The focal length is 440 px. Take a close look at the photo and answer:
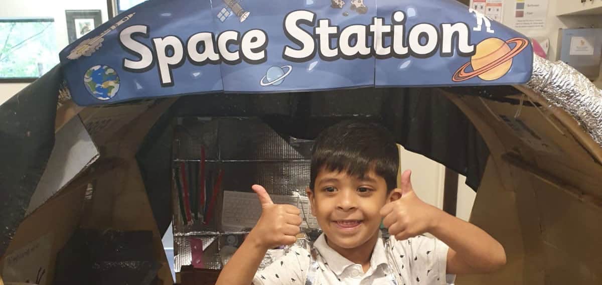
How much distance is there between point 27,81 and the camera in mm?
2043

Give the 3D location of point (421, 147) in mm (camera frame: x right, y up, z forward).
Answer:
(418, -17, 1535)

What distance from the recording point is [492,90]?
3.31ft

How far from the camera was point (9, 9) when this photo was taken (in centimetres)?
200

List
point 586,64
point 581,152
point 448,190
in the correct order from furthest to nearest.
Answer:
point 448,190 → point 586,64 → point 581,152

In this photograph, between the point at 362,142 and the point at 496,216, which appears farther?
the point at 496,216

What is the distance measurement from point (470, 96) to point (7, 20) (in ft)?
6.60

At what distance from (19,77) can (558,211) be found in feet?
7.37

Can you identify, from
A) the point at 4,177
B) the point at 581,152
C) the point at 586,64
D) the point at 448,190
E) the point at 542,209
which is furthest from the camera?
the point at 448,190

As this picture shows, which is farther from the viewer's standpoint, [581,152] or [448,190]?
[448,190]

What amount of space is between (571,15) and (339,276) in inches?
59.1

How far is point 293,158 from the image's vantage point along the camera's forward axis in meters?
1.55

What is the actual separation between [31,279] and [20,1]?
1321 mm

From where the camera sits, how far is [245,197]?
5.13 ft

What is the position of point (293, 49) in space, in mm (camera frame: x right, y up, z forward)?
(-13, 165, 790)

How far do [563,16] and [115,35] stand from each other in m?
1.67

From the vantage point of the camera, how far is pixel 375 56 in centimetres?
80

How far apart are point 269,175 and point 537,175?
0.84m

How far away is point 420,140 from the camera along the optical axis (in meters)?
1.53

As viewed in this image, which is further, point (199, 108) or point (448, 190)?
point (448, 190)

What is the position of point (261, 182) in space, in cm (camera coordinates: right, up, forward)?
(-14, -14, 157)

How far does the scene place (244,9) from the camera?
792 millimetres

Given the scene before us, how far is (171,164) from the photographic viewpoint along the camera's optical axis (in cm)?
158
